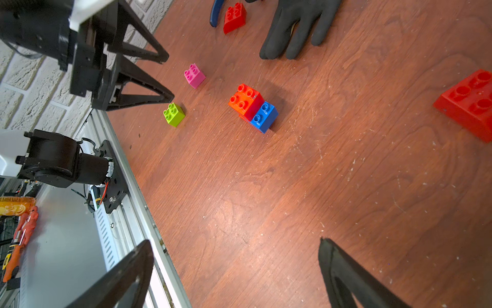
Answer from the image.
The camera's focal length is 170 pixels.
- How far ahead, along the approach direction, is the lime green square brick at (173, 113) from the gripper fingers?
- 26.3 centimeters
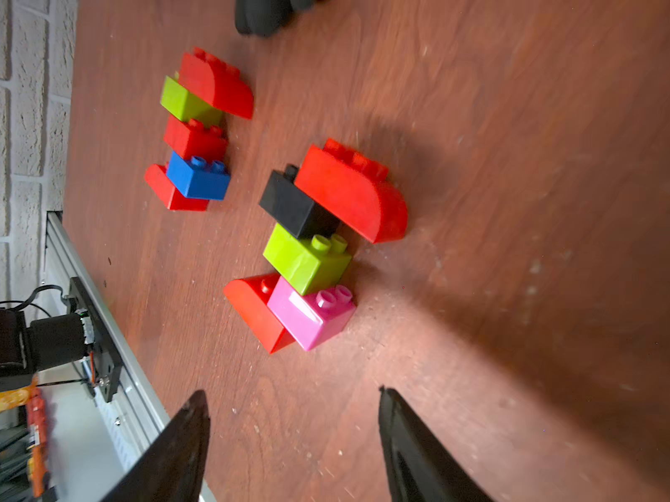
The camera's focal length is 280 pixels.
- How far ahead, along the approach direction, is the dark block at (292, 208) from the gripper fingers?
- 6.8 centimeters
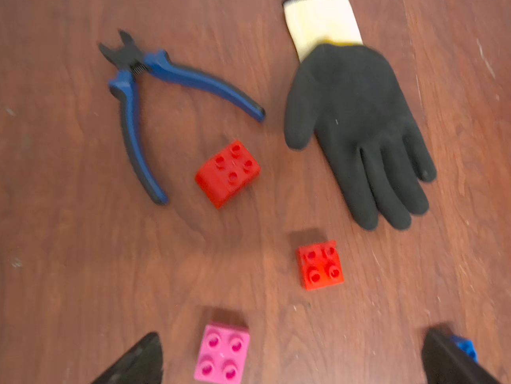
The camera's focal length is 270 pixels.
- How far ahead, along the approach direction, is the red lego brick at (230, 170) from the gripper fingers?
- 13.9 centimeters
